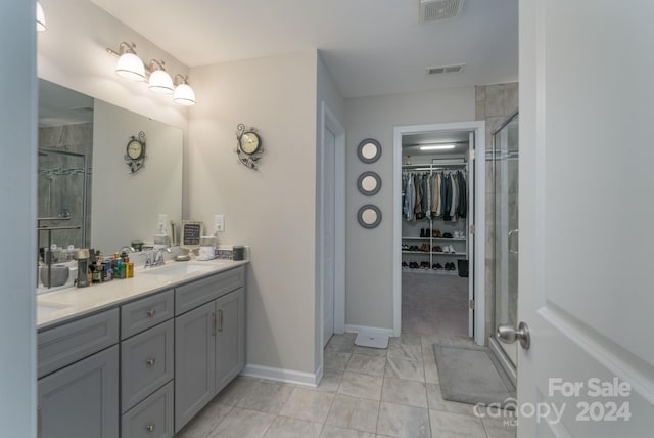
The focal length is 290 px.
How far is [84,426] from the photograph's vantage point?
1.16 metres

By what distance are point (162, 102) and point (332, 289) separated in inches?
91.6

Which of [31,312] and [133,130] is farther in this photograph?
[133,130]

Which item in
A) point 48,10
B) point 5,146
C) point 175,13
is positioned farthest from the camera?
point 175,13

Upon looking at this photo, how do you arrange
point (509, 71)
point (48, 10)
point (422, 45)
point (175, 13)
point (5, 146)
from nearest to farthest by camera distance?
point (5, 146) < point (48, 10) < point (175, 13) < point (422, 45) < point (509, 71)

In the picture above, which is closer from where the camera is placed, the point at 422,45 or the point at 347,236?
the point at 422,45

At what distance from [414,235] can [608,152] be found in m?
6.18

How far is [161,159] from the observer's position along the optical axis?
2.26 meters

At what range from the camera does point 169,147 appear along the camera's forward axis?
2322 mm

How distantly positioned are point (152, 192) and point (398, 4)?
2.11 metres

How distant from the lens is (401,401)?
2.04m

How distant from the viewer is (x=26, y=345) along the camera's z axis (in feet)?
1.30

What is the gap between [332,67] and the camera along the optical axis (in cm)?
257

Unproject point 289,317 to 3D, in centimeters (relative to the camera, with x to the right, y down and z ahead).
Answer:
(-29, 78, 229)

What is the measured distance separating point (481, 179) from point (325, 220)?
5.37 feet

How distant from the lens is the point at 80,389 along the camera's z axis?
3.74 ft

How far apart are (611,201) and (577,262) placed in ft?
0.46

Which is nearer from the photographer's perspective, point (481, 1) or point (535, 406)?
point (535, 406)

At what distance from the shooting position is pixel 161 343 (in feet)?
5.01

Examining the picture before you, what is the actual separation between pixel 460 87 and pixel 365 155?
1156 mm

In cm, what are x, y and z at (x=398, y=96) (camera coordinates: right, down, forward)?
(77, -132, 314)

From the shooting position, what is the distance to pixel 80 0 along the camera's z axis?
168cm

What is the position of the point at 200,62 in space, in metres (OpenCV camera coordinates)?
(-1.06, -1.31, 2.46)
